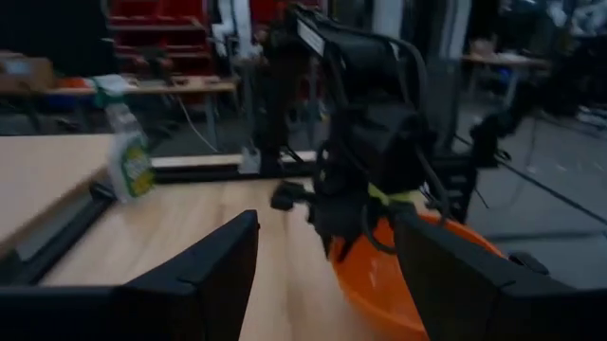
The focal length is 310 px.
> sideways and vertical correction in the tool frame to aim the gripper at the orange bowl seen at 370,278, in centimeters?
right 8; down 24
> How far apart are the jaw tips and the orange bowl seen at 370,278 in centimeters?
38
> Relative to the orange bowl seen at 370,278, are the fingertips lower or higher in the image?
higher
